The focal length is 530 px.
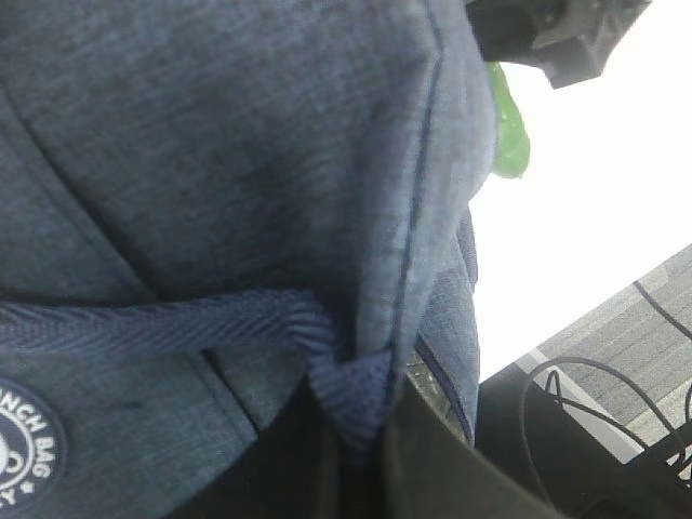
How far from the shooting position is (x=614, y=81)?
13.87 inches

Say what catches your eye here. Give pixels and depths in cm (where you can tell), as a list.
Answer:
- green cucumber (509, 124)
- round white printed badge (21, 458)
- woven strap (151, 323)
- lunch bag (216, 162)
- white worktop (584, 216): 35.3 cm

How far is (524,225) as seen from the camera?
0.342 meters

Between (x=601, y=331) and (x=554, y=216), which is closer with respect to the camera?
(x=554, y=216)

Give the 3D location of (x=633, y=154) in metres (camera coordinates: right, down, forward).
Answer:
(0.193, -0.059, 0.362)

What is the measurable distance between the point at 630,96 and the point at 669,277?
1109 mm

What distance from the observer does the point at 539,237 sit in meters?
0.345

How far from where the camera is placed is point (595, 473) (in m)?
0.542

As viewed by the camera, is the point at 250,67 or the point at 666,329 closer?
the point at 250,67

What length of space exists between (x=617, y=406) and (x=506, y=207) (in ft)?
3.869

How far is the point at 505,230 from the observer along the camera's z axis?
1.110 feet

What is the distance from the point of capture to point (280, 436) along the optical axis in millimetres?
80

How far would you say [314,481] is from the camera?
0.068 meters

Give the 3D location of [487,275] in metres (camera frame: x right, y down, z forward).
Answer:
(0.089, 0.021, 0.337)

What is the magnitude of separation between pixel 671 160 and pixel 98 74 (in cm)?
38.0

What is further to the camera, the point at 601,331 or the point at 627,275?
the point at 601,331

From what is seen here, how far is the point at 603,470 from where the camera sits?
543mm
